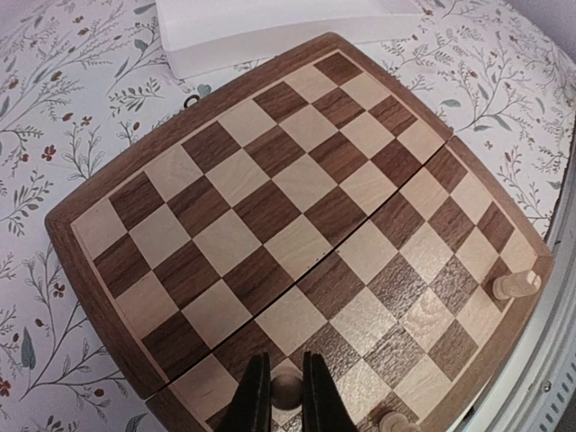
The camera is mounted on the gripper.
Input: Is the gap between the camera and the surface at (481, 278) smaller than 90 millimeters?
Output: no
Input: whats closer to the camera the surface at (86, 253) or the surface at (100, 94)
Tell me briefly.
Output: The nearer one is the surface at (86, 253).
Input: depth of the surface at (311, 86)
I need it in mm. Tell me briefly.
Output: The depth is 220 millimeters.
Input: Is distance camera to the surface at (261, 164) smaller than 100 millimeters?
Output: no
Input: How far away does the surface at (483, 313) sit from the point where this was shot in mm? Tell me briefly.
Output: About 170 millimeters.
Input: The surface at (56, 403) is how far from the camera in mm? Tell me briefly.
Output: 151 millimeters from the camera.
